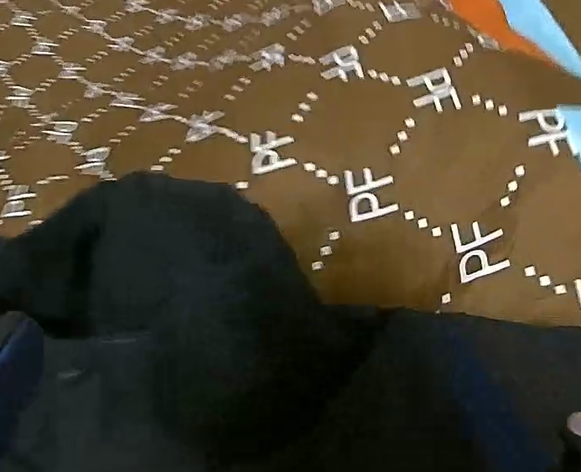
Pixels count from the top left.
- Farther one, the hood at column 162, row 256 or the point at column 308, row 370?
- The hood at column 162, row 256 sits farther back.
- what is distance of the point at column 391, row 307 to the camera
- About 243 mm from the camera.
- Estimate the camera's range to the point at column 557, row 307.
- 210 mm or so.
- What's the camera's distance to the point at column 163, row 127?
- The point at column 163, row 127 sits about 381 mm away.
